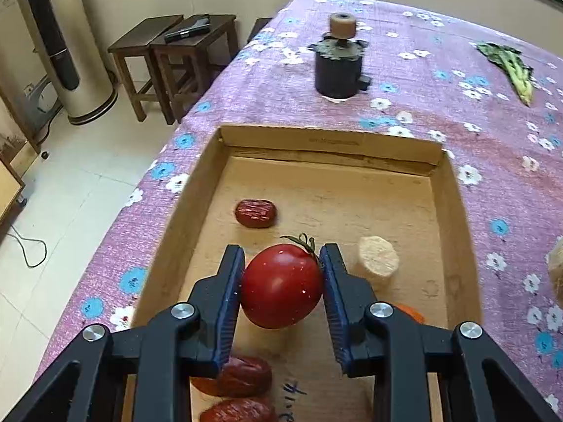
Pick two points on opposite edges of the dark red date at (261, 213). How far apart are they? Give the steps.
True span: about 3.1 cm
Endpoints: (234, 213), (276, 213)
Span in pixels = 276 - 234 = 42 px
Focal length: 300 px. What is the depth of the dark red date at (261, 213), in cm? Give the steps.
Depth = focal length * true span / span in pixels = 300 * 3.1 / 42 = 22.1 cm
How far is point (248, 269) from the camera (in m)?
0.106
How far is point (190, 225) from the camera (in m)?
0.219
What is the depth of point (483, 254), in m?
0.206
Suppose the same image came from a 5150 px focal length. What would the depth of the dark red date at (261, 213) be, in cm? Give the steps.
Depth = focal length * true span / span in pixels = 5150 * 3.1 / 42 = 380.1 cm
